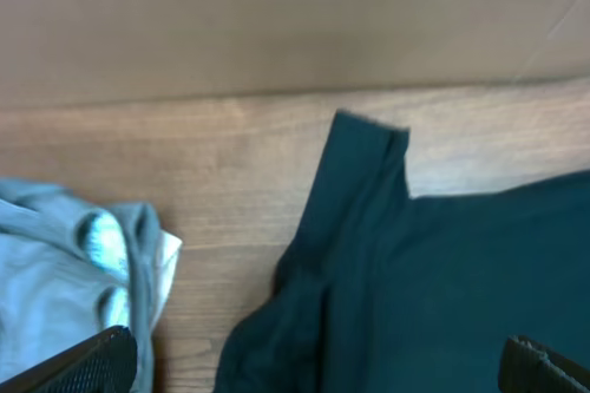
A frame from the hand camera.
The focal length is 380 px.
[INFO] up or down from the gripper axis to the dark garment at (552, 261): down
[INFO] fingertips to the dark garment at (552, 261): 349 mm
